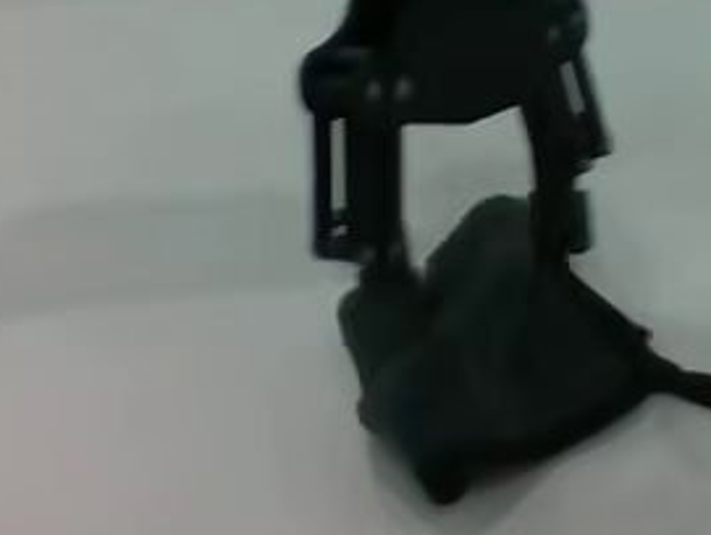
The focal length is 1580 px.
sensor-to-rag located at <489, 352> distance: 44.3 cm
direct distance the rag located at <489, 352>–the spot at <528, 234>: 5.6 cm
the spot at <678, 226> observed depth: 56.1 cm
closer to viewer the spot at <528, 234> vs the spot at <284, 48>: The spot at <528, 234>
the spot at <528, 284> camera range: 47.3 cm
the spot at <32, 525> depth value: 41.1 cm
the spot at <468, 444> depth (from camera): 41.5 cm
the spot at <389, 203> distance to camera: 41.4 cm
